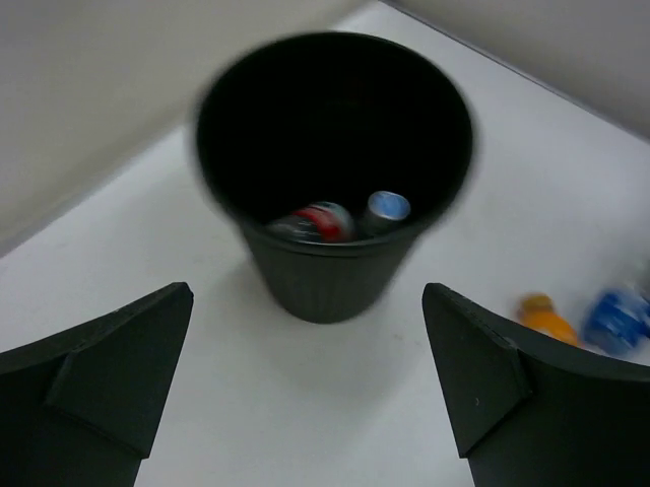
The z-distance from the camera to the spot at pixel (501, 128) is 70.1cm.
Seen from the camera, of the red label located at (316, 220) and the spot at pixel (607, 362) the further one is the red label located at (316, 220).
In camera coordinates, the bin wall located at (320, 284) has a depth of 36.2cm.
The range offset of the spot at pixel (324, 401) beyond the spot at pixel (360, 38) is 10.5cm.
The range from the camera to the spot at pixel (48, 16) is 46.2cm.
The distance from the camera to the spot at pixel (156, 197) minus the distance to the spot at pixel (304, 285) comes out to 24.8cm.
A string stretched from the spot at pixel (324, 401) to the bin wall located at (320, 284) would measure 19.5cm.
